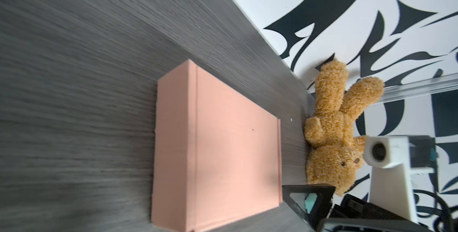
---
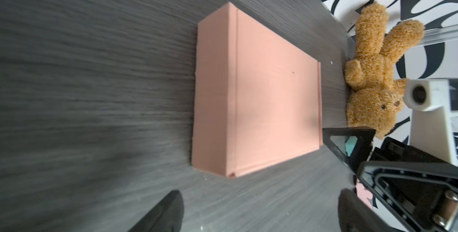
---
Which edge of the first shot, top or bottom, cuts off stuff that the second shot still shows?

bottom

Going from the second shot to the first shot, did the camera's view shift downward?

no

